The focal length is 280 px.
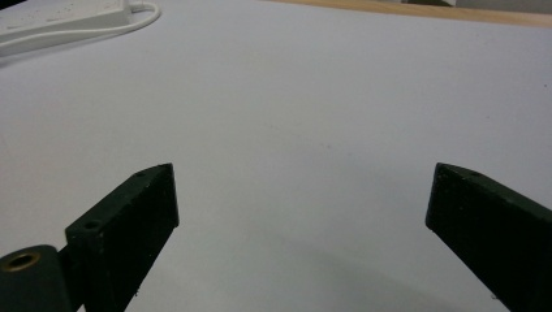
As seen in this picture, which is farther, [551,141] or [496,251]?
[551,141]

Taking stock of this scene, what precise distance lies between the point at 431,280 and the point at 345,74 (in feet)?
0.580

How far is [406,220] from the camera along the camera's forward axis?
0.492 feet

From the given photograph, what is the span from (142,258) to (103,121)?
0.671ft

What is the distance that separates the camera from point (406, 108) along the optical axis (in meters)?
0.211

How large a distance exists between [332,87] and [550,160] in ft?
0.485

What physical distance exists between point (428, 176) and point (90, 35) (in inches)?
16.21

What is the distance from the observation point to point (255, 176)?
0.181 metres

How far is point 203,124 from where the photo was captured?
0.222 metres

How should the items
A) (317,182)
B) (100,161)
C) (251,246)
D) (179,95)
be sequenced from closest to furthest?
1. (251,246)
2. (317,182)
3. (100,161)
4. (179,95)

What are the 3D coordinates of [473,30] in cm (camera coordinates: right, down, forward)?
(19.8, -12.6, 28.1)

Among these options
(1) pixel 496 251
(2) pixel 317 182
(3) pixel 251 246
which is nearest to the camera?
(1) pixel 496 251

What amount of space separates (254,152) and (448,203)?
0.129 m

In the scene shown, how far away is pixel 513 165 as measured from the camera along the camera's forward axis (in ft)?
0.546

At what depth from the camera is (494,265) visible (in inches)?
2.88

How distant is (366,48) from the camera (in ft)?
0.911

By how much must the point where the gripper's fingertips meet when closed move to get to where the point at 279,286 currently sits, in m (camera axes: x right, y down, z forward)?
(-0.007, 0.056, 0.021)

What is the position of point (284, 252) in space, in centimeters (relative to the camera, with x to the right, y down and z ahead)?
(0.5, 5.0, 14.5)

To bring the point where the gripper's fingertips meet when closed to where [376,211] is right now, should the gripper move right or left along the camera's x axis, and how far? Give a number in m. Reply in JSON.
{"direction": "right", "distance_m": 0.047}

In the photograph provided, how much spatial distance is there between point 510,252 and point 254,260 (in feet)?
0.346

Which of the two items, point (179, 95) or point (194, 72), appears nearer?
point (179, 95)

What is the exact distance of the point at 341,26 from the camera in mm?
318

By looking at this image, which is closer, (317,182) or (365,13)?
(317,182)

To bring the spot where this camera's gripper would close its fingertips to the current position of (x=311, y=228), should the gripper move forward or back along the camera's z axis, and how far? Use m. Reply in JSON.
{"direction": "forward", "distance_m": 0.040}

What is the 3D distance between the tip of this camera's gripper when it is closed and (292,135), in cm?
9.3

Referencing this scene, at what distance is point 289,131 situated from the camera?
0.676 feet

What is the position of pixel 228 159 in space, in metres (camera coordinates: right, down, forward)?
(-0.032, 0.002, 0.194)
